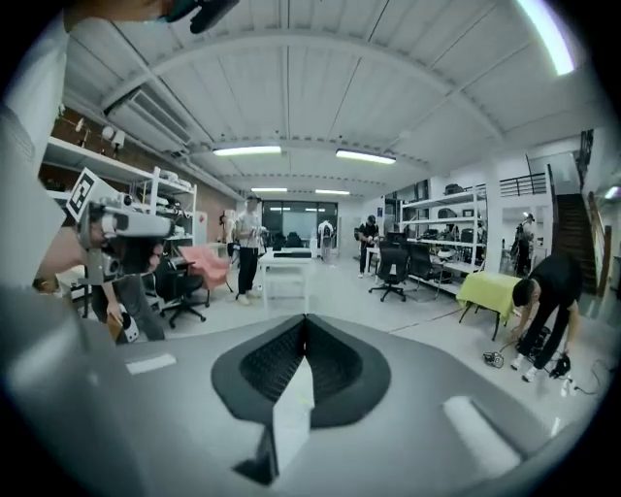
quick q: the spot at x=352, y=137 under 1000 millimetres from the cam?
No
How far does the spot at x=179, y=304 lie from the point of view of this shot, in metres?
Around 1.513 metres
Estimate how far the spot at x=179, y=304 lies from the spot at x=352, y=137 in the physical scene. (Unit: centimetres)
Around 389.4 centimetres
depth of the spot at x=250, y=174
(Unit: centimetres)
Around 407.5 centimetres
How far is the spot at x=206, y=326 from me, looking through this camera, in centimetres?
Around 140.8 centimetres
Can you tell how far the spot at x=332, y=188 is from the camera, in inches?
Around 179.4 inches
